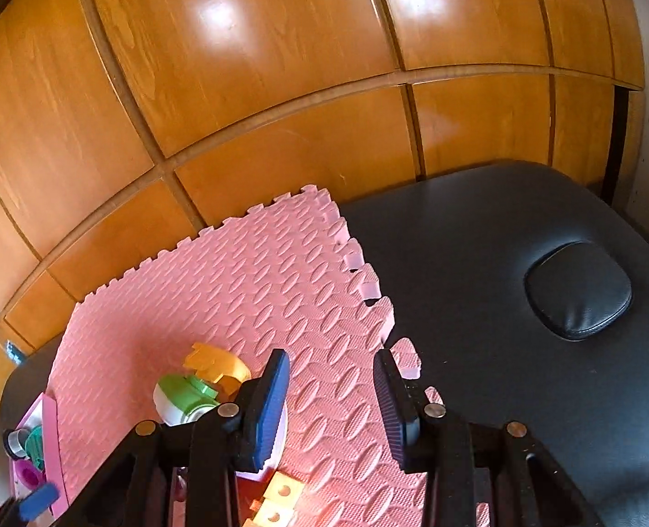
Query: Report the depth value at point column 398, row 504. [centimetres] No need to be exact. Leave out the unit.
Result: 12
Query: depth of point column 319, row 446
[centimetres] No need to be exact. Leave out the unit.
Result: 16
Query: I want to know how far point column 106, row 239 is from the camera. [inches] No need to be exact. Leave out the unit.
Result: 16
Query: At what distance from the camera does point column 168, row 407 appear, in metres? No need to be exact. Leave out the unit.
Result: 0.15
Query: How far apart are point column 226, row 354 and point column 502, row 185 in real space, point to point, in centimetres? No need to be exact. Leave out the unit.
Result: 43
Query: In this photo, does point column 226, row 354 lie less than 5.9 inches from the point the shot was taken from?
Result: no
